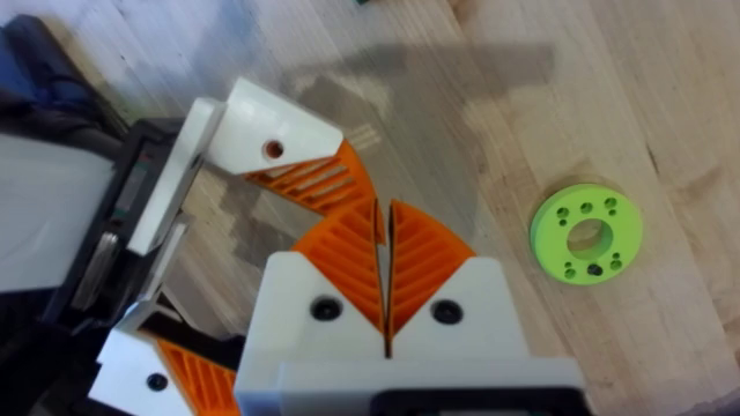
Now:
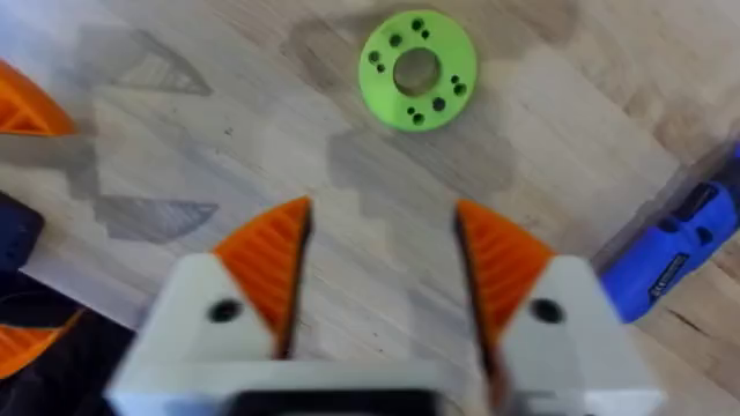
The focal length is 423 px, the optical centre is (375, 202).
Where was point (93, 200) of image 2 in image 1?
[235, 216]
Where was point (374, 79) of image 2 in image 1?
[552, 228]
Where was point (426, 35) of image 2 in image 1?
[612, 213]
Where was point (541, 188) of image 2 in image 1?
[628, 360]
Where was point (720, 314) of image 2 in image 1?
out of view
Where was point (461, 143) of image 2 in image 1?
[585, 300]
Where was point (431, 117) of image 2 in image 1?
[581, 276]
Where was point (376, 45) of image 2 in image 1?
[569, 204]
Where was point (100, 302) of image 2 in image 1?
[184, 304]
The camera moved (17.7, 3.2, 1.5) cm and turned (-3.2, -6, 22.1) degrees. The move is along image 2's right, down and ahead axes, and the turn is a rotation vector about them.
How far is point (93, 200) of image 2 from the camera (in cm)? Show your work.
In image 1: (235, 216)
Lens distortion: small
Corrected for the turn = (235, 216) rotated by (3.2, 6, -22.1) degrees = (293, 235)
Disparity in x = 293 - 93 = 200 px
Pixels from centre = 293 - 375 = -82 px
Depth = (focal length * move right - pixels from centre * move ahead) / disparity = (423 * 17.7 - (-82) * 1.5) / 200 = (7487.1 - (-123)) / 200 = 7610.1 / 200 = 38.1 cm
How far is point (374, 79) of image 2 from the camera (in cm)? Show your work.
In image 1: (552, 228)
Lens distortion: small
Corrected for the turn = (552, 228) rotated by (3.2, 6, -22.1) degrees = (598, 125)
Disparity in x = 598 - 374 = 224 px
Pixels from centre = 598 - 375 = 223 px
Depth = (focal length * move right - pixels from centre * move ahead) / disparity = (423 * 17.7 - 223 * 1.5) / 224 = (7487.1 - 334.5) / 224 = 7152.6 / 224 = 31.9 cm
